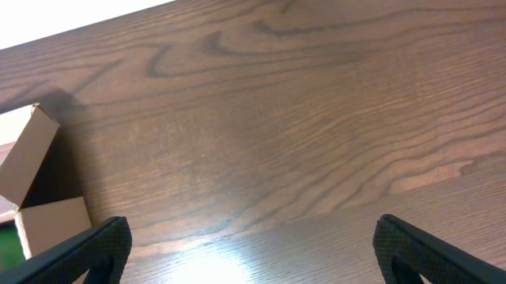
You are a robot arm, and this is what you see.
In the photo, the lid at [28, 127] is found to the left of the gripper.
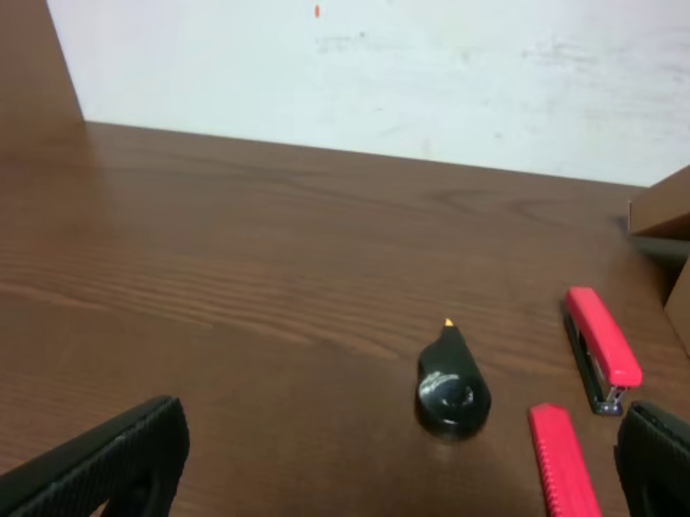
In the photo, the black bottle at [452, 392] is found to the right of the gripper.
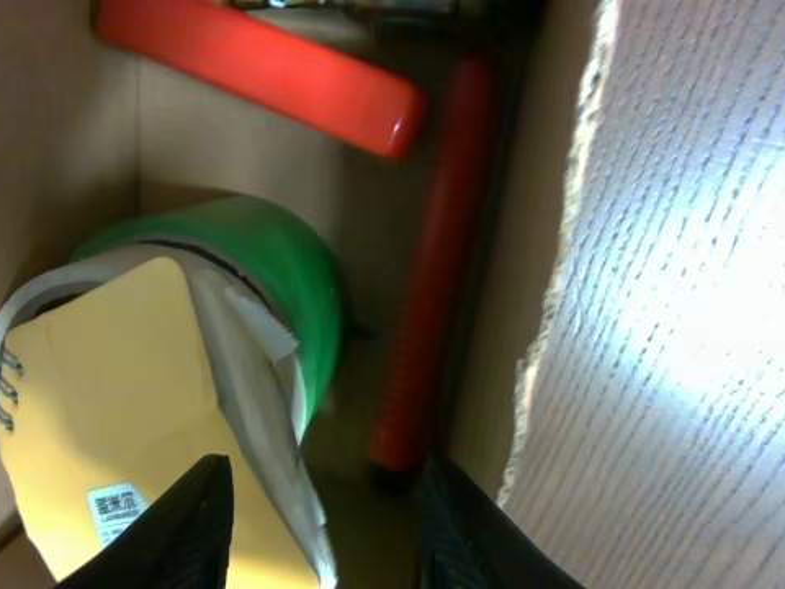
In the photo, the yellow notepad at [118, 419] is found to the left of the gripper.
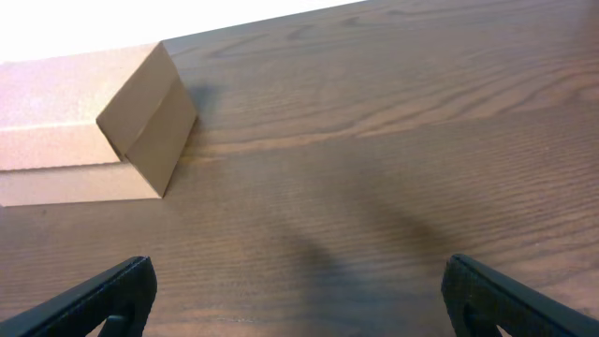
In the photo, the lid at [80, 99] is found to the left of the gripper.
